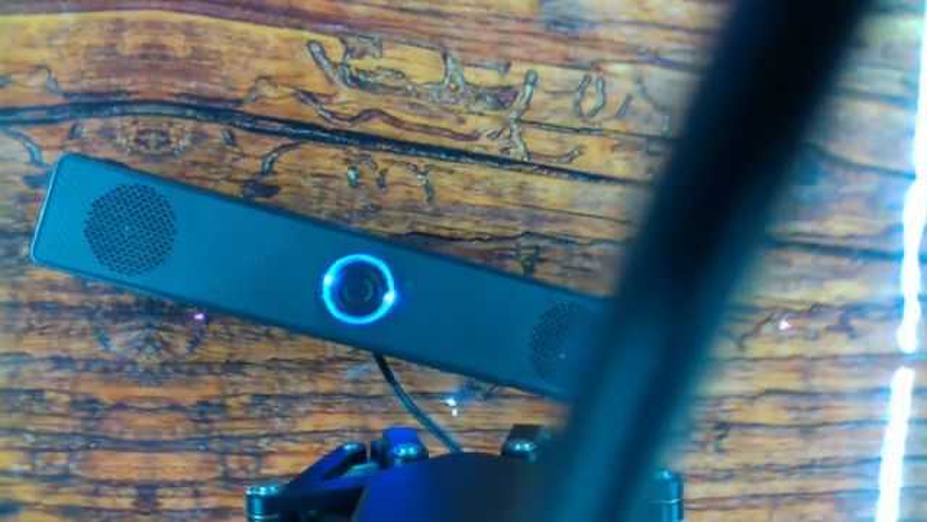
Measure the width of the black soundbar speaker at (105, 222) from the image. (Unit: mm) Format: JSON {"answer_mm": 56}
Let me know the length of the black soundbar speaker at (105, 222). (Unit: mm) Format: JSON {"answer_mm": 278}
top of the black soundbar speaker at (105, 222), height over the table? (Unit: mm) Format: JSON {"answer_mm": 59}
